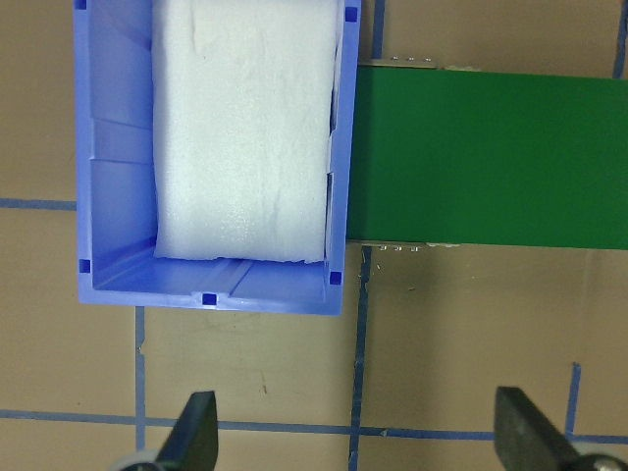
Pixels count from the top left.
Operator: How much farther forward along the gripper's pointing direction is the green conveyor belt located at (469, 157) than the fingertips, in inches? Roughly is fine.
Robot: 10 in.
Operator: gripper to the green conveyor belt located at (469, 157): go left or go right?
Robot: Right.
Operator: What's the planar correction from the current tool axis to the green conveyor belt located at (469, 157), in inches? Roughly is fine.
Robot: Right 5 in, up 4 in.
